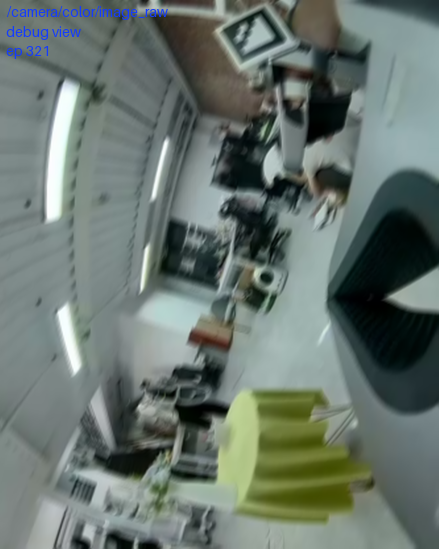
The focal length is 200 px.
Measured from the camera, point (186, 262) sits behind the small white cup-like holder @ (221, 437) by 15.3 feet.
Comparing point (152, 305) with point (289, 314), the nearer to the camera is point (289, 314).
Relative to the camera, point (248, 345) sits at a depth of 10.0 feet.
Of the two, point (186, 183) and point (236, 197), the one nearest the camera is point (236, 197).
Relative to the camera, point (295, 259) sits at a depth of 7.7 feet.
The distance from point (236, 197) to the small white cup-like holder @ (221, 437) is 12.5 feet.
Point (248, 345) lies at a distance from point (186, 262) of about 10.1 feet.
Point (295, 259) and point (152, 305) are 12.5 feet apart.
